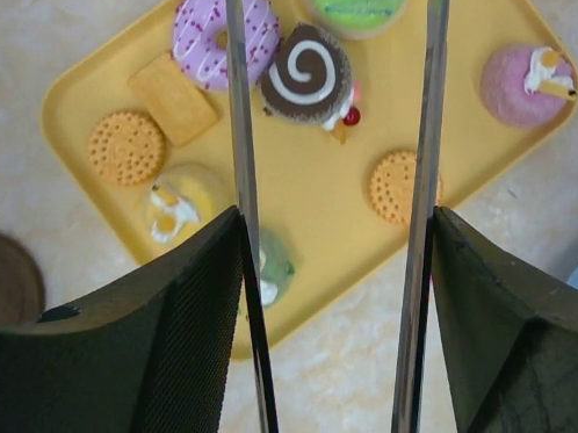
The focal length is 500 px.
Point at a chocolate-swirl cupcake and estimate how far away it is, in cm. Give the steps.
Location: (306, 76)
Edges: (290, 119), (335, 40)
Span in the image = sqrt((335 - 290)^2 + (119 - 40)^2) = 91 px
True span ≈ 5.5 cm
Distance = focal length * true span / span in the image = 500 * 5.5 / 91 = 30.2 cm
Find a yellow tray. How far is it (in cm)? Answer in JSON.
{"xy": [489, 15], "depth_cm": 34.0}
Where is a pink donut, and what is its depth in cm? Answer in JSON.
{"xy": [207, 31], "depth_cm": 30.3}
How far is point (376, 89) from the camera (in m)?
0.34
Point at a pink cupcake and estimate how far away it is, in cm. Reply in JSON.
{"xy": [525, 86], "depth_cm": 31.1}
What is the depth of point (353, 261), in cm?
33.2
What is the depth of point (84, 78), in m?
0.33
